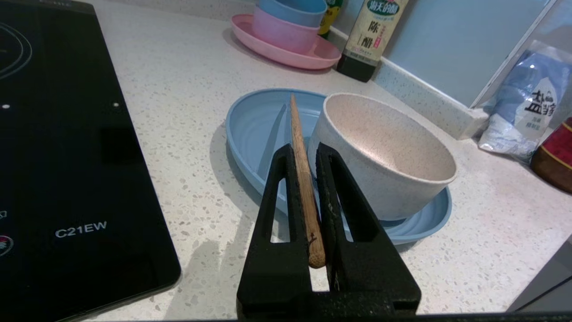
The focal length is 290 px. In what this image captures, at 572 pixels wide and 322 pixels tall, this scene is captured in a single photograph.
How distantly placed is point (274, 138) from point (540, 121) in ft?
1.36

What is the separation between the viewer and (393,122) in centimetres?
28.1

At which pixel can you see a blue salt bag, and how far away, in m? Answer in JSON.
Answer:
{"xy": [527, 108], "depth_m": 0.424}

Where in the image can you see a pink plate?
(286, 55)

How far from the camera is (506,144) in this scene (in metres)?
0.44

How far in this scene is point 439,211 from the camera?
230 millimetres

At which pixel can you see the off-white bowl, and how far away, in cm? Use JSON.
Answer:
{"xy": [384, 152], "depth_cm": 29.0}

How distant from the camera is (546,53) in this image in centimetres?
42.3

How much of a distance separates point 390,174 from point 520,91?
39.3 cm

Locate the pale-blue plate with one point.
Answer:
(254, 129)

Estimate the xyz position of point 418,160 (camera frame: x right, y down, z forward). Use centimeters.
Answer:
(12.3, -0.3, 26.9)

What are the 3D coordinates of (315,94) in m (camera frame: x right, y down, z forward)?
(0.034, -0.079, 0.327)

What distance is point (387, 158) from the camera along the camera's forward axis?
290mm

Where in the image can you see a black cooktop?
[67, 156]

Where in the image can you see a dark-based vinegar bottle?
(370, 36)

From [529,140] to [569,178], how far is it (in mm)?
70

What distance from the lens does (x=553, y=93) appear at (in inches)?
16.40

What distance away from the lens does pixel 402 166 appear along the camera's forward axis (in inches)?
11.01

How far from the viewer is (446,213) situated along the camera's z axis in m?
0.22
